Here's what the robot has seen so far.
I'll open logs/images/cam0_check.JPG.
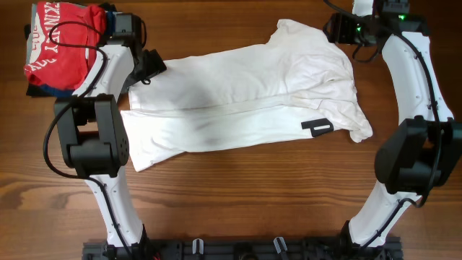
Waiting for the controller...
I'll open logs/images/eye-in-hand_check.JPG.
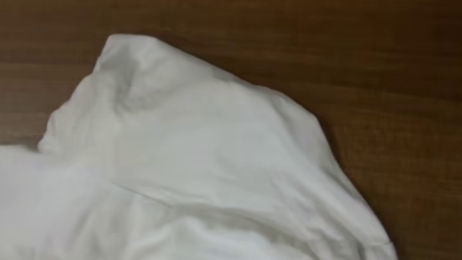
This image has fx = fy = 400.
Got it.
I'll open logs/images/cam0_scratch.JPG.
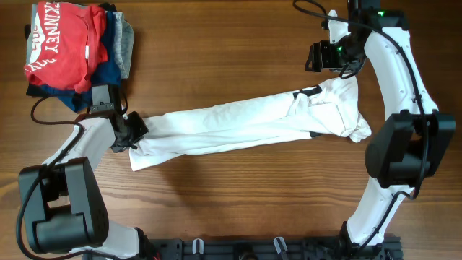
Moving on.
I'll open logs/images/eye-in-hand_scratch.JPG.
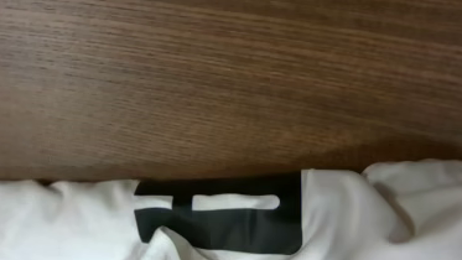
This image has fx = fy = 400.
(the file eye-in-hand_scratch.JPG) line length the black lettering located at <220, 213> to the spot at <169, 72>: 3 in
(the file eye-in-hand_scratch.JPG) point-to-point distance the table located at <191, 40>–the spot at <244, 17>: 1 in
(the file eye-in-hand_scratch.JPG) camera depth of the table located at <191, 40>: 8 in
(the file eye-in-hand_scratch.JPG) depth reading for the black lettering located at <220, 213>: 8 in
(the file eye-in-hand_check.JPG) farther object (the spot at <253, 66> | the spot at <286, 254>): The spot at <253, 66>
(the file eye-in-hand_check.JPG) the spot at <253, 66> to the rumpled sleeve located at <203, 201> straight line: 4 in
